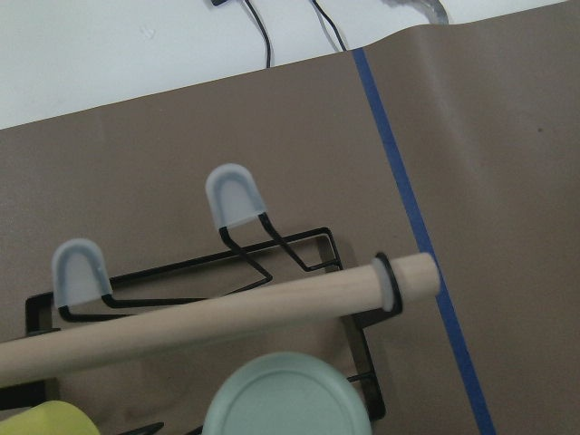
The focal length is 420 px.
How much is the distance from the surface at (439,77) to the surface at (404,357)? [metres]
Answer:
Roughly 0.229 m.
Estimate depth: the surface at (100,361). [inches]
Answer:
5.1 in from the camera.
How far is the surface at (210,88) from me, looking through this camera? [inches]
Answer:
14.5 in from the camera.
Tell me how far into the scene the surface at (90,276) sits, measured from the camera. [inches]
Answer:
Roughly 6.1 in.
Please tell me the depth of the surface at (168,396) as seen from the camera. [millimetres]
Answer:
Somewhere near 293 mm.
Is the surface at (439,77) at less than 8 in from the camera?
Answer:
Nope.
